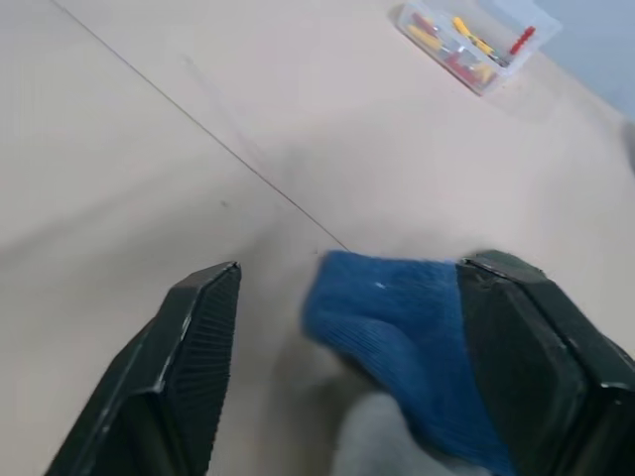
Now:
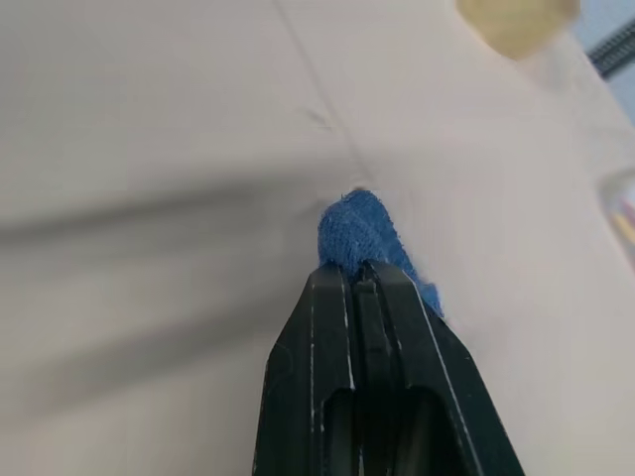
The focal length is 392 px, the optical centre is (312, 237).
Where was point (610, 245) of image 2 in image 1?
[406, 64]
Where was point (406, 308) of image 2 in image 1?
on the gripper
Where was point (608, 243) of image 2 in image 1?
[404, 63]
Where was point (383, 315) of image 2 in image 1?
on the gripper
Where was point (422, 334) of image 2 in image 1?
on the gripper
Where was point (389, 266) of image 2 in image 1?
on the gripper
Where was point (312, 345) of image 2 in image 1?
on the gripper
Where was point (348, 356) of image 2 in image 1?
on the gripper
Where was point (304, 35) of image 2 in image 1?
out of view
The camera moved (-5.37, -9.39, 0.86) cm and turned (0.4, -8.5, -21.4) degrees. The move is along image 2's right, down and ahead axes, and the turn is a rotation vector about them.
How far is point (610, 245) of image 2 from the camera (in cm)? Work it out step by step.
Same point in image 1: (406, 64)
Lens distortion: small
Corrected for the turn = (406, 64) rotated by (-0.4, 8.5, 21.4) degrees = (530, 117)
Disparity in y = 117 − 245 = -128 px
Pixels from centre = 117 − 237 = -120 px
Depth = (focal length × move down − pixels from centre × move ahead) ÷ disparity = (392 × (-9.39) − (-120) × 0.86) ÷ (-128) = (-3680.88 − (-103.2)) ÷ (-128) = -3577.68 ÷ (-128) = 28.0 cm
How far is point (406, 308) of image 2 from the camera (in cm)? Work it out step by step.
Same point in image 1: it moves with the camera, so can't triangulate
Depth ≈ 6.9 cm
